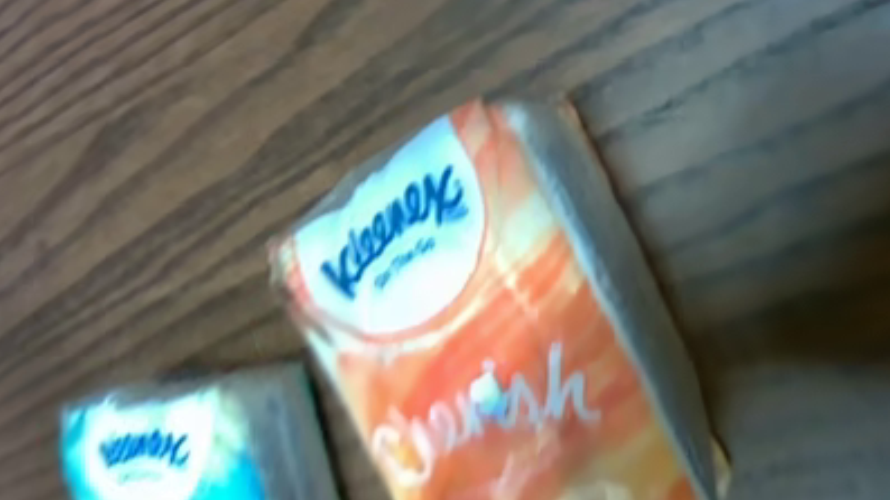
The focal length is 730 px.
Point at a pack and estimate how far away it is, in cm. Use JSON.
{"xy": [507, 366], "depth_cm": 10.8}
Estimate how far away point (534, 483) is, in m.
0.112
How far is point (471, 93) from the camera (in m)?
0.130
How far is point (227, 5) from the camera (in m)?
0.146
